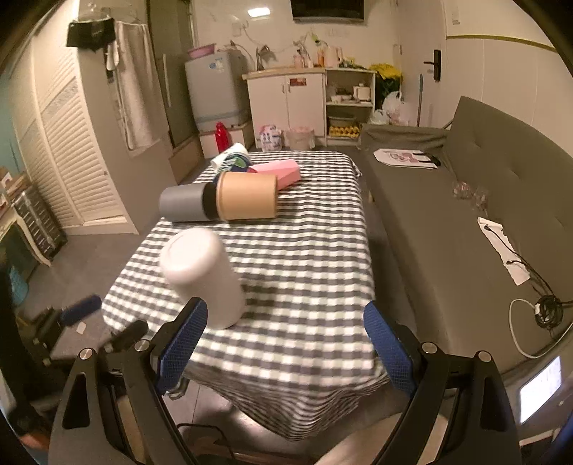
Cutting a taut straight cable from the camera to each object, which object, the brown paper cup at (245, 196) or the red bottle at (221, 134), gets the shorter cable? the brown paper cup
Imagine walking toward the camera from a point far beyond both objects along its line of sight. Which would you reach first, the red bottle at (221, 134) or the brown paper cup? the red bottle
